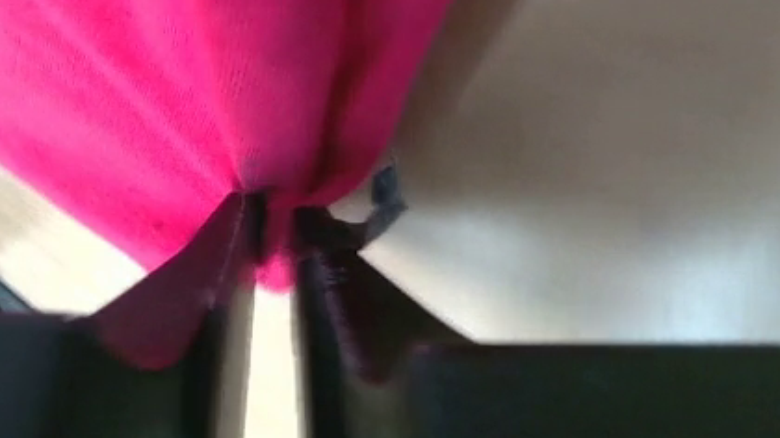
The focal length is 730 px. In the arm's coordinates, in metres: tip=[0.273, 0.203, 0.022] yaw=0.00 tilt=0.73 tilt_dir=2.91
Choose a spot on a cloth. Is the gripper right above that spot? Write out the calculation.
Cloth: at (201, 39)
Where the gripper would land: (307, 179)
Offset right in the image ≈ -0.001 m
Offset up in the image ≈ 0.049 m
Image right, in the arm's axes = (cos(yaw), sin(yaw)) = (cos(0.00), sin(0.00)) = (1.000, 0.000)
Image up, in the arm's axes = (-sin(yaw), cos(yaw)) = (0.000, 1.000)
Move = offset right × image right + offset up × image up = -0.001 × (1.000, 0.000) + 0.049 × (0.000, 1.000) = (-0.001, 0.049) m
Target = tip + move = (0.273, 0.203) + (-0.001, 0.049) = (0.272, 0.252) m
Length of the move = √((-0.001)² + 0.049²) = 0.049 m
Lined up (within 0.02 m)? 0.049 ≥ 0.02, so no
